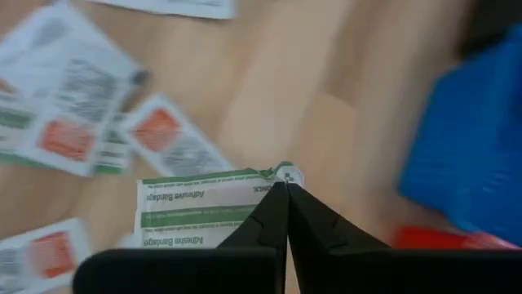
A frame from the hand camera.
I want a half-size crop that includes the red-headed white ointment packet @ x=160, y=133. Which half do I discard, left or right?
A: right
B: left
A
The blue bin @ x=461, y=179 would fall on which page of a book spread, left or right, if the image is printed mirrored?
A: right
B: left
B
